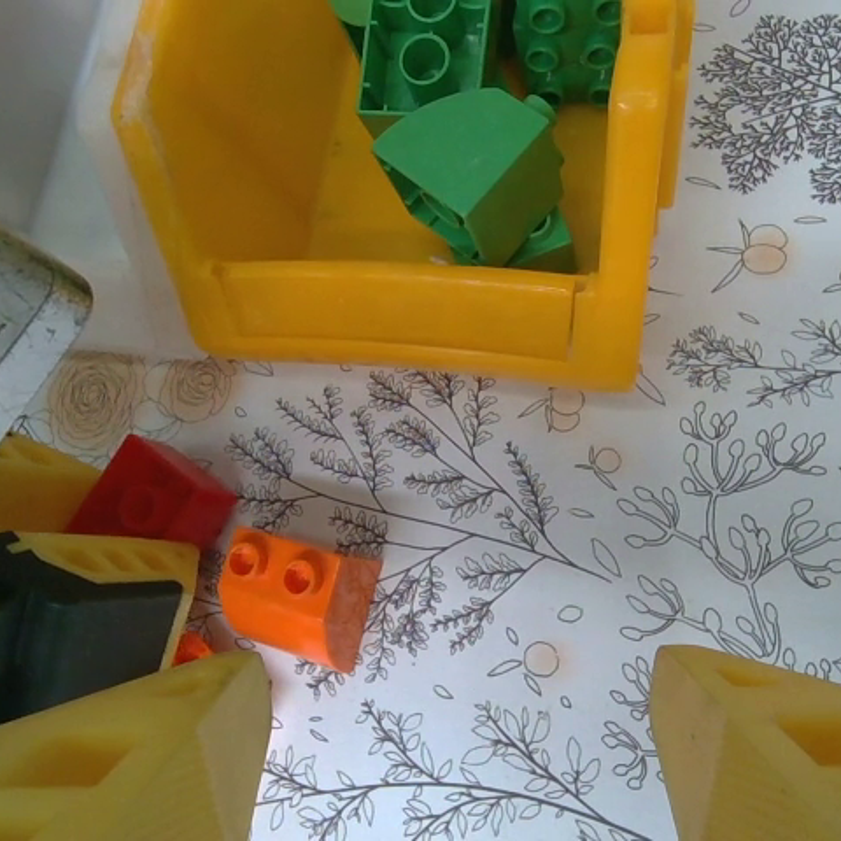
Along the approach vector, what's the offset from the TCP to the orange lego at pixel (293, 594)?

Roughly 6.3 centimetres.

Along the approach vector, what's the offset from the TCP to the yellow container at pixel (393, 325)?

Roughly 9.4 centimetres.

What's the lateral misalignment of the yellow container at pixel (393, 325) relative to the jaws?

1.5 centimetres left or so.

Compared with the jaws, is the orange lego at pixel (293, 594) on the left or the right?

Confirmed: left.

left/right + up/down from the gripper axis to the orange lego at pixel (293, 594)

Go 3.9 centimetres left and 3.7 centimetres down.

